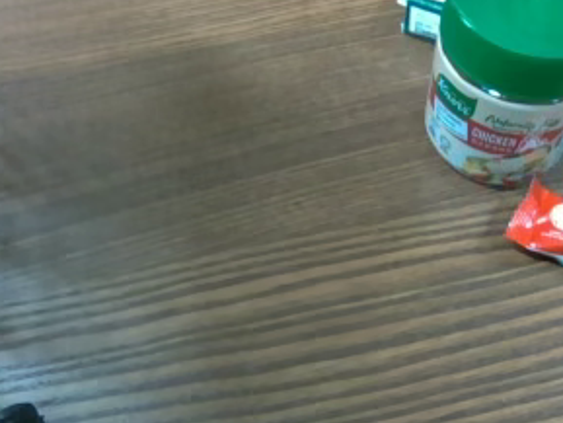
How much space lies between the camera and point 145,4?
0.349 m

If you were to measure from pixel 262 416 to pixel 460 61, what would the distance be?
14.9 centimetres

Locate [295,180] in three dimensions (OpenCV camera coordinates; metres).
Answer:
(0.007, -0.014, 0.285)

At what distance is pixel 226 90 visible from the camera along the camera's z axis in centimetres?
31.4

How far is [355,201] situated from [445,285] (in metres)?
0.054

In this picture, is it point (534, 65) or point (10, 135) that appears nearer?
point (534, 65)

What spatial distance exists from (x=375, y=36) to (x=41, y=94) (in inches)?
6.49

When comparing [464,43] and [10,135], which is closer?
[464,43]

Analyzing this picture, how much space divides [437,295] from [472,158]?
0.059 m

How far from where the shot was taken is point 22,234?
286 mm

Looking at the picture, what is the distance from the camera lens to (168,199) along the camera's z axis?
0.287 meters

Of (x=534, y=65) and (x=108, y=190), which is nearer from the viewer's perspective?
(x=534, y=65)

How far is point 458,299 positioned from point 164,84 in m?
0.175

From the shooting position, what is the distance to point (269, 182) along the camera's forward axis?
0.286 metres

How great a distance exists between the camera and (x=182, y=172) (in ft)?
0.961

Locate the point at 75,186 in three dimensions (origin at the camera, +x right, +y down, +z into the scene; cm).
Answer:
(-8.9, -1.1, 29.5)

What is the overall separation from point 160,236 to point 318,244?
0.219 ft

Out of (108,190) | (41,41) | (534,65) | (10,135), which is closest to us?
(534,65)

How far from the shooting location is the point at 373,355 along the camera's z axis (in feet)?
0.792

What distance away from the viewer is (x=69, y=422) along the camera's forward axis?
0.244 meters

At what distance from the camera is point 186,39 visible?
33.3cm

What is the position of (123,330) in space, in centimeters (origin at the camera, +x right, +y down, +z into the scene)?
(-6.0, 4.6, 25.9)

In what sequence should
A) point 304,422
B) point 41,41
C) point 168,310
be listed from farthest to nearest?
point 41,41, point 168,310, point 304,422
